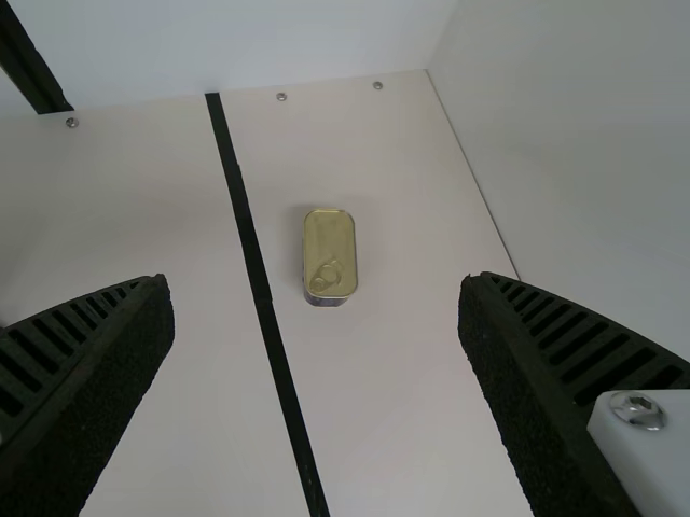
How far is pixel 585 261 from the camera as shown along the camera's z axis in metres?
0.435

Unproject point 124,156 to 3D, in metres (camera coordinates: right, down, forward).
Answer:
(-0.263, -0.120, 0.500)

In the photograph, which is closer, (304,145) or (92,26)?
(92,26)

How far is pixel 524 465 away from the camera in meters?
0.076

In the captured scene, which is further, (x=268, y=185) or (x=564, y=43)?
(x=268, y=185)

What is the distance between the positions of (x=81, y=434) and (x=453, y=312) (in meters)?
0.462

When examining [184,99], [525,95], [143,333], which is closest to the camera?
[143,333]

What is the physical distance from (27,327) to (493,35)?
540 mm

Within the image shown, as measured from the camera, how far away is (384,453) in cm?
42.9

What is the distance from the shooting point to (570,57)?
397mm

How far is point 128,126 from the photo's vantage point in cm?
51.6

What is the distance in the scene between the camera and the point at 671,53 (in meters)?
0.316

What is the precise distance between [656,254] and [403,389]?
10.57 inches

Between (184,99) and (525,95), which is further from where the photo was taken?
(184,99)

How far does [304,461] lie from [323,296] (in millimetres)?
163

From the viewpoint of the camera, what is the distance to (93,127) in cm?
50.7

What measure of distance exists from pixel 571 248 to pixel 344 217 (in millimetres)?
245

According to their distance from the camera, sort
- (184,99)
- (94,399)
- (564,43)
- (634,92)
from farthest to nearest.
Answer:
(184,99) → (564,43) → (634,92) → (94,399)

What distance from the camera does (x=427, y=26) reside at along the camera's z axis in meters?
0.559

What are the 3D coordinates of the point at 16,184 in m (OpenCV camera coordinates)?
(-0.366, -0.081, 0.466)

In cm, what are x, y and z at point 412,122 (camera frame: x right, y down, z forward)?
(9.4, -19.1, 59.5)

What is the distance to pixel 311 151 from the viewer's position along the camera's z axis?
548 millimetres

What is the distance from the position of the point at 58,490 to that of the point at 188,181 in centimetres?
47.6
